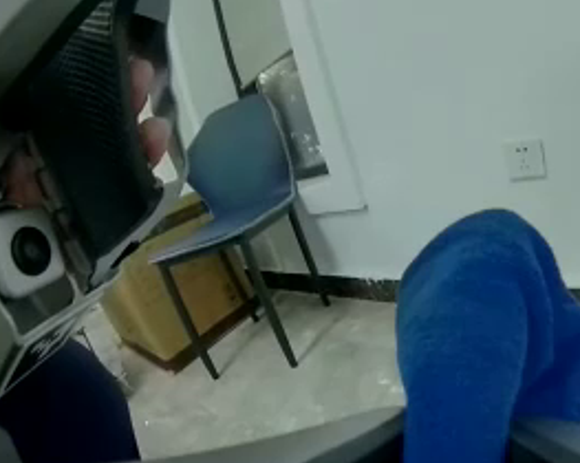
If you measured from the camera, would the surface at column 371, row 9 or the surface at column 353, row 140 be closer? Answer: surface at column 371, row 9
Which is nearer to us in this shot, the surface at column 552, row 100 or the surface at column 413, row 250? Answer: surface at column 552, row 100
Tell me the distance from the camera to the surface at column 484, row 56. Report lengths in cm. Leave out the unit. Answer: 57.9
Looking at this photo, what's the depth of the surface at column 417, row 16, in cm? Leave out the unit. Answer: 67.1
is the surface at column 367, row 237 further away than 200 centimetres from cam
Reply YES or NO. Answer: NO
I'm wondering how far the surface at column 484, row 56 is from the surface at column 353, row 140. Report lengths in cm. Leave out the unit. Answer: 45.5
